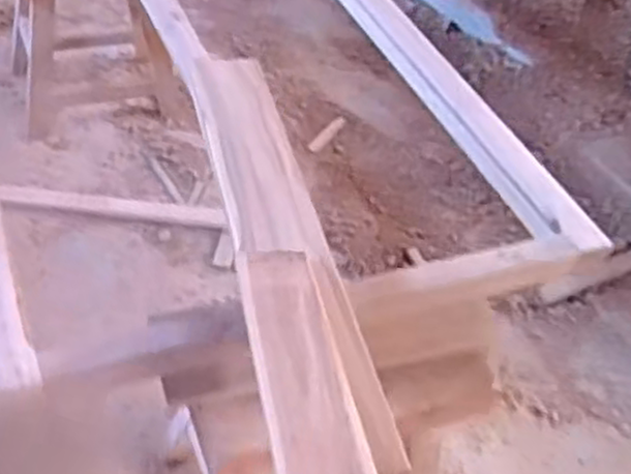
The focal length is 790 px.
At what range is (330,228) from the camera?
2.090m

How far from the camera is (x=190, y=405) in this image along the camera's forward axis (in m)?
1.070

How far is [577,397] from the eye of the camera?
1794mm

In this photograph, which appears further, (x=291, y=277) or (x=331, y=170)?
(x=331, y=170)

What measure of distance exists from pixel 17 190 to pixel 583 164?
59.67 inches

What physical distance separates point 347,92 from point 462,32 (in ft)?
1.686

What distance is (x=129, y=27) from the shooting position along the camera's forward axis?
2.467 metres

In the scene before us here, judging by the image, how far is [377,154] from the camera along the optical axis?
2214mm

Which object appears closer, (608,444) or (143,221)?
(608,444)

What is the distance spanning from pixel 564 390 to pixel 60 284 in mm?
1172

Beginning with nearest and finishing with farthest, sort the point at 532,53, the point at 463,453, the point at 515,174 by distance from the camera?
the point at 515,174, the point at 463,453, the point at 532,53

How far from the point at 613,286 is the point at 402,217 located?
0.540m

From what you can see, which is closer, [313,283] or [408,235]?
[313,283]

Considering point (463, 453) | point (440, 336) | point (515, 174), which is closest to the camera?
point (440, 336)

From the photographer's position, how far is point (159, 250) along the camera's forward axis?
1.909m

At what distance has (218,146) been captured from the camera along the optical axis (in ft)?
4.159

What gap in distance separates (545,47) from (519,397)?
1272mm

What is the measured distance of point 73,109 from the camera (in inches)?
88.50

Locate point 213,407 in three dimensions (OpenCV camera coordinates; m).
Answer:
(-0.139, 0.232, 1.053)

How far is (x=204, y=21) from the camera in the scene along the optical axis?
2.671 metres

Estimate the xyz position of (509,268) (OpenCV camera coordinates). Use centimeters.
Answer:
(29.2, 4.9, 121.9)

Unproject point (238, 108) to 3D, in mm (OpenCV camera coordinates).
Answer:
(-136, -224, 1372)

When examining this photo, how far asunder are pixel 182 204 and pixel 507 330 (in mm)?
870
